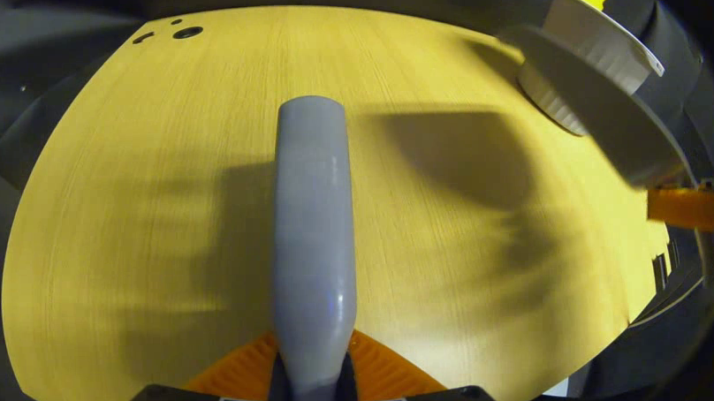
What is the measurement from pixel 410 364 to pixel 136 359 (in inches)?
6.40

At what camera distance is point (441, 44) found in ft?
1.285

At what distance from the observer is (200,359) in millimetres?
123

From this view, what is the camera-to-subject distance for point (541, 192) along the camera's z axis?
251 mm

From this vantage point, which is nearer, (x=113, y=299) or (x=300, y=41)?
(x=113, y=299)

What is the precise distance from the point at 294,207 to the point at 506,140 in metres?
0.271

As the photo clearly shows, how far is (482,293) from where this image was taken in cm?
18.0

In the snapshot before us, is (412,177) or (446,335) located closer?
(446,335)

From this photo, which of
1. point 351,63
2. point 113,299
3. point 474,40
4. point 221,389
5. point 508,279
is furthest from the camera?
point 474,40

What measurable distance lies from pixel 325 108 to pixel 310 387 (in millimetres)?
143

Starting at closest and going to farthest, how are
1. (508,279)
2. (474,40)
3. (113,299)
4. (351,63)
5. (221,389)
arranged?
(221,389) → (113,299) → (508,279) → (351,63) → (474,40)

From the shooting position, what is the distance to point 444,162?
9.49 inches

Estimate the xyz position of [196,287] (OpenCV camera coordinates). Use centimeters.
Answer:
(-9.6, 6.1, 14.5)

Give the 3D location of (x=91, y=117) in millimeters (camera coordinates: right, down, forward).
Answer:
(-286, -108, 194)

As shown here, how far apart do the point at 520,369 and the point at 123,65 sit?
0.582 m

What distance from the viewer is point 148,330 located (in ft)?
0.400

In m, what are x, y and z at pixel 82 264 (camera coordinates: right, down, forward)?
(-0.195, 0.054, 0.127)

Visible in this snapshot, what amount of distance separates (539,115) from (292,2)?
46.9 centimetres

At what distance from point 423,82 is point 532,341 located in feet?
1.048

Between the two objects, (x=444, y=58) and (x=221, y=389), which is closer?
(x=221, y=389)

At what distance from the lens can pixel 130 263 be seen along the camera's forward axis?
0.140 m

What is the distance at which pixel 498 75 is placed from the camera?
0.377 metres

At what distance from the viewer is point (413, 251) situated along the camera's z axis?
0.619 feet
